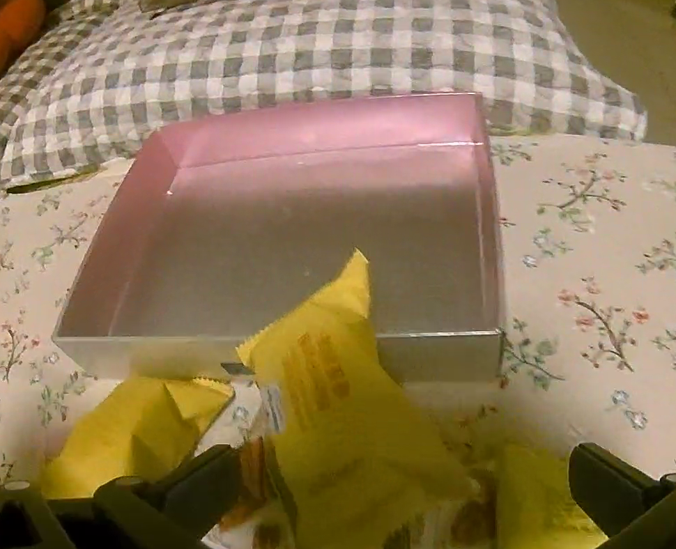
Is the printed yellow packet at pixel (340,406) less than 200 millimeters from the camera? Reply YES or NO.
YES
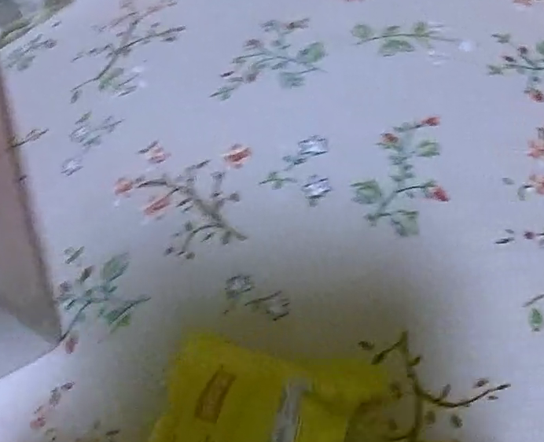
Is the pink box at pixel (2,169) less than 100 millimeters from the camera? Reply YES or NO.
NO
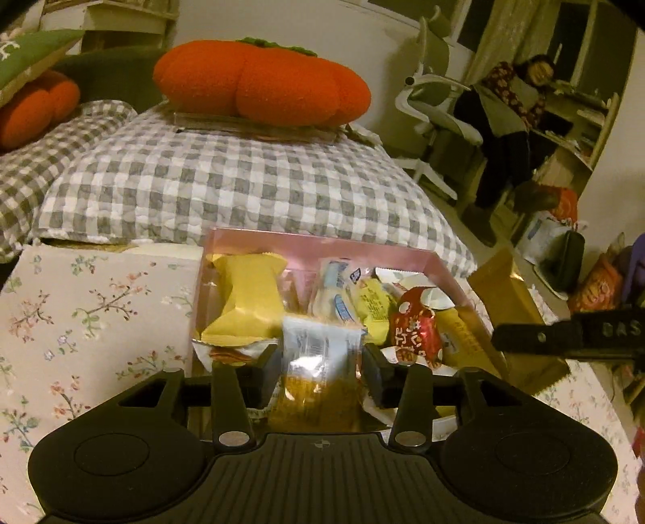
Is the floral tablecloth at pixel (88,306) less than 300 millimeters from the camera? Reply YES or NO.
YES
